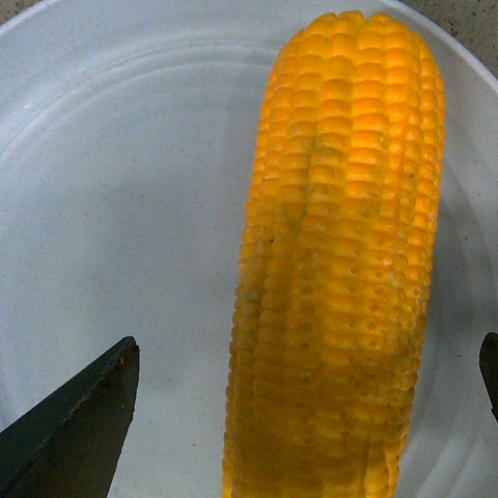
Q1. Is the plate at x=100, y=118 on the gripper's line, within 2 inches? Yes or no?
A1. no

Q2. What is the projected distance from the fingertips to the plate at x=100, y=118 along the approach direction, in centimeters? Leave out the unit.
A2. 8.0

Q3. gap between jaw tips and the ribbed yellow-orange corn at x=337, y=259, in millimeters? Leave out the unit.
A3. 24

